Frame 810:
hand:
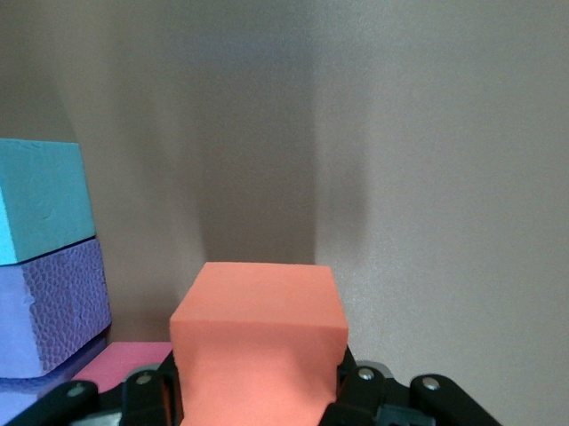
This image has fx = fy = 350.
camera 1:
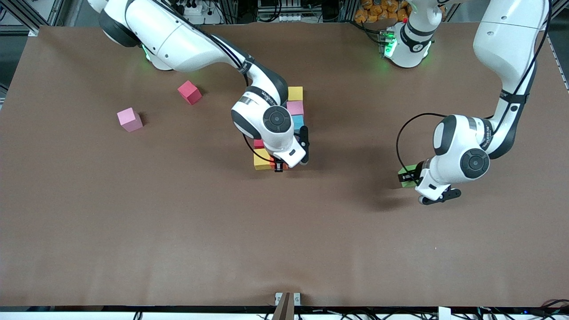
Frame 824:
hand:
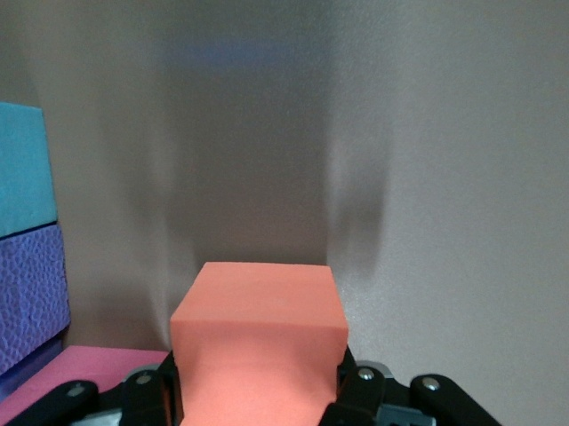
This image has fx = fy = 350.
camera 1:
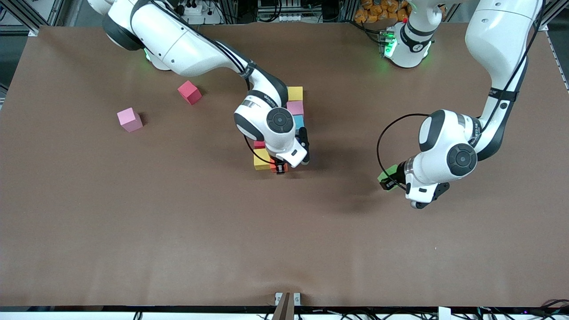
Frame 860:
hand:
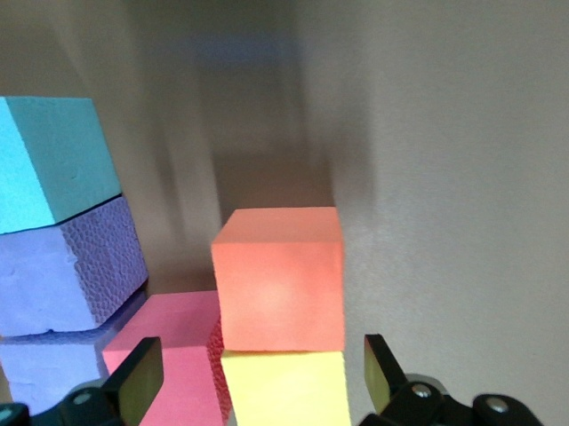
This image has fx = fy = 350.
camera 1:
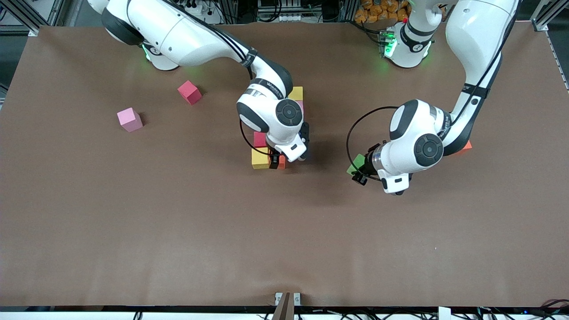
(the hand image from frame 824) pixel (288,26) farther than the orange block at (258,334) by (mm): 49
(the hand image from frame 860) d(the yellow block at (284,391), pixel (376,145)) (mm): 143
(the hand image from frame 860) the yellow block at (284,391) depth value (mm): 177
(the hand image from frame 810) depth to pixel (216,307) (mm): 122
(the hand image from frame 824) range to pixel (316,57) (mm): 165
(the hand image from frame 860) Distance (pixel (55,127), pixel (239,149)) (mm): 94
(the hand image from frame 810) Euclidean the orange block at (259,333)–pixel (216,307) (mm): 19
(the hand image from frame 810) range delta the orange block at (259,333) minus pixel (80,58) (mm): -89
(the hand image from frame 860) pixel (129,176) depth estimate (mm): 216
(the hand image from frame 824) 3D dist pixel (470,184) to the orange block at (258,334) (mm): 130
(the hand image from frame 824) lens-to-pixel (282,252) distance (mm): 183
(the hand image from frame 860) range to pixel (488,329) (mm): 226
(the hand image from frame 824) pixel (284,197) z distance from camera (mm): 178
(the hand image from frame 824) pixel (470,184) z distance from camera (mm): 172
